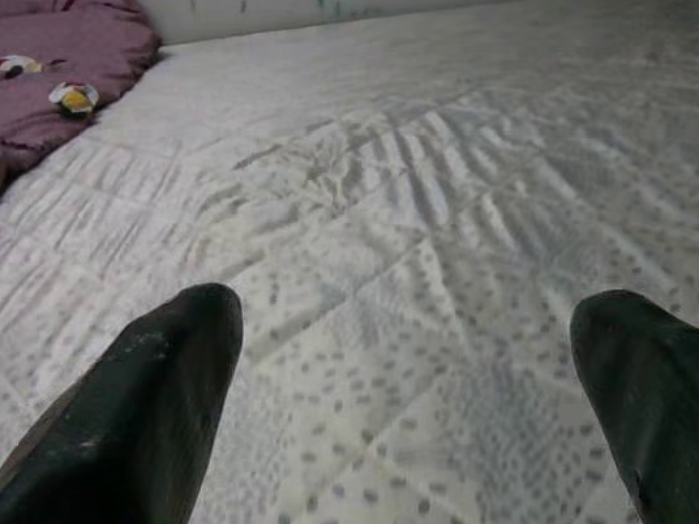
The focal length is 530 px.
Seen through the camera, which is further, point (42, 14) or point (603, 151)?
point (42, 14)

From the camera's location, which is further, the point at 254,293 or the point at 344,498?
the point at 254,293

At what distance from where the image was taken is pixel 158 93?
0.93 meters

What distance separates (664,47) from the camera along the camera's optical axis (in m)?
0.80

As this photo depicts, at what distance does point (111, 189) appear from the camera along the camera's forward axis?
615 mm

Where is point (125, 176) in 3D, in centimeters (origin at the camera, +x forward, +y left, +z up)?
(64.4, 26.3, 10.0)

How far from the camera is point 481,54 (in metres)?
0.89

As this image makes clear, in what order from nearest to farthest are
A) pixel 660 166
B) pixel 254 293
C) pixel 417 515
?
1. pixel 417 515
2. pixel 254 293
3. pixel 660 166

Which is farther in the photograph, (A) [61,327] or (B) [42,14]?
(B) [42,14]

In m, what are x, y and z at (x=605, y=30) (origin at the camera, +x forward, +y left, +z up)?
(0.918, -0.447, 0.404)

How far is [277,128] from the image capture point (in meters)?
0.71

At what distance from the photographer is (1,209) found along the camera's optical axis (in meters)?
0.61

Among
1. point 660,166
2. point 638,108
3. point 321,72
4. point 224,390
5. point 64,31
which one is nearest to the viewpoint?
point 224,390

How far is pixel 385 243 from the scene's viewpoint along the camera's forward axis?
1.438 feet

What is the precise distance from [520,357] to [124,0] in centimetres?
125.5

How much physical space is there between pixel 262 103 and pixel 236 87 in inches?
4.57

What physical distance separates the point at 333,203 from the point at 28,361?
0.902ft

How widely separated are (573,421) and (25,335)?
38.5cm

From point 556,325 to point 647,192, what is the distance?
0.668 ft

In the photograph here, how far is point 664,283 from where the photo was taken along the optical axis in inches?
13.66

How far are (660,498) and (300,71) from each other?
3.119 ft

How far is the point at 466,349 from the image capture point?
32.2 cm

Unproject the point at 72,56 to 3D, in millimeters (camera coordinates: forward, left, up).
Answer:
(1078, 540, 400)
